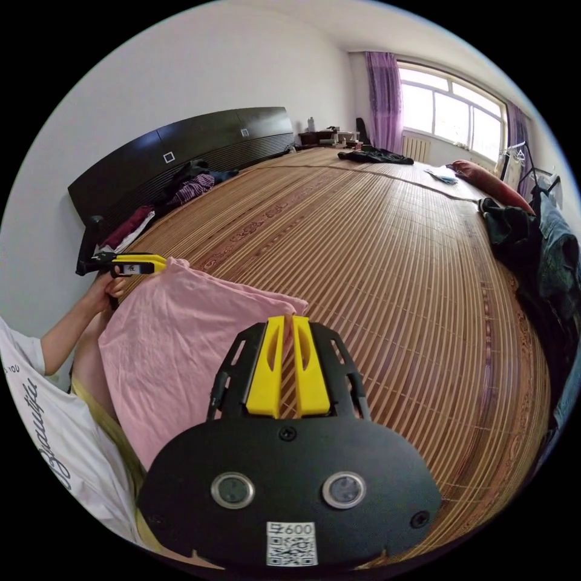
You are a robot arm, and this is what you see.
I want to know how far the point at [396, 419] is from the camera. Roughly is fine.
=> 0.17 metres
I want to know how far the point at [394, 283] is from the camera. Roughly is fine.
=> 0.31 metres
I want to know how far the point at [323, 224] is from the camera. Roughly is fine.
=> 0.47 metres
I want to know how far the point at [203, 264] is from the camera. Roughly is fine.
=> 0.45 metres
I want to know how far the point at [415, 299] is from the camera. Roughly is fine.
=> 0.28 metres
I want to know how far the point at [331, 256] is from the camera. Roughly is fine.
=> 0.39 metres
